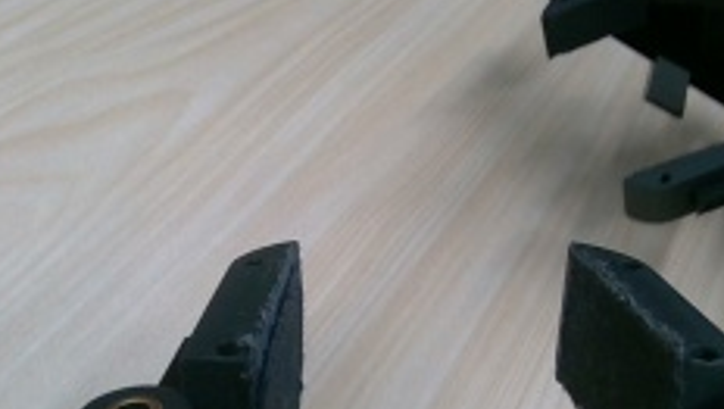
Point (441,407) further away than point (603,117)? Reply YES or NO.
Answer:
NO
How far are point (273,92) and point (101,363) from each other?
Answer:
Point (101,363) lies at a distance from point (273,92) of about 12.6cm.
Need the closer of point (273,92) and point (57,279) to the camera.
Answer:
Comparing point (273,92) with point (57,279), the nearer to the camera is point (57,279).
Can you tell how far point (101,363) is from the camera?
Answer:
Point (101,363) lies at roughly 17.4cm from the camera.
please estimate depth for point (329,76)
Answer:
Seen from the camera, point (329,76) lies at a depth of 27.8cm.
What's the camera's distance to point (366,351)?
Answer:
The camera's distance to point (366,351) comes out to 19.9cm.
Any idea how far point (329,76) is from point (366,351)?
Answer:
The actual distance between point (329,76) and point (366,351) is close to 12.4cm.
Point (57,279) from point (603,117), distance?
Answer:
A straight line from point (57,279) to point (603,117) would be 24.4cm long.
